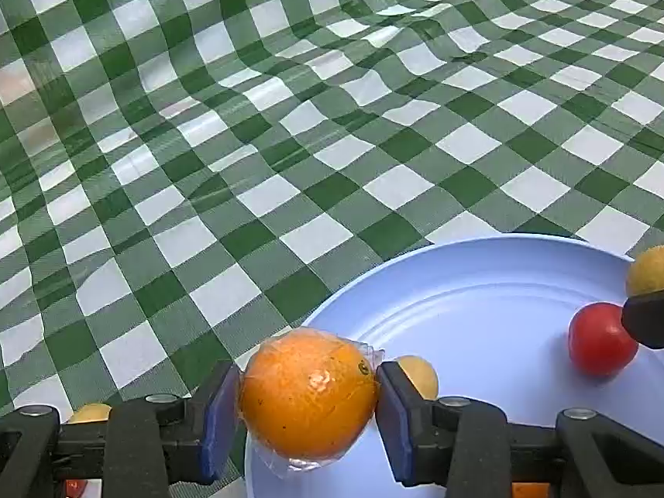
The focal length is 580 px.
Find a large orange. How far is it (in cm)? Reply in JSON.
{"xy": [311, 387], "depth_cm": 14.5}
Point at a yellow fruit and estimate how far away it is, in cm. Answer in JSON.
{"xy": [659, 268], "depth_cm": 15.6}
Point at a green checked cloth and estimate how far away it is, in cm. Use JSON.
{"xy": [104, 41], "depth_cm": 47.7}
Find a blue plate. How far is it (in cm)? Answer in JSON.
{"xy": [487, 310], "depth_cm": 26.6}
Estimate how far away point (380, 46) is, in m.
0.50
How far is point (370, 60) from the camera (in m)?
0.49
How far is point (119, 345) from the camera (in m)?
0.31
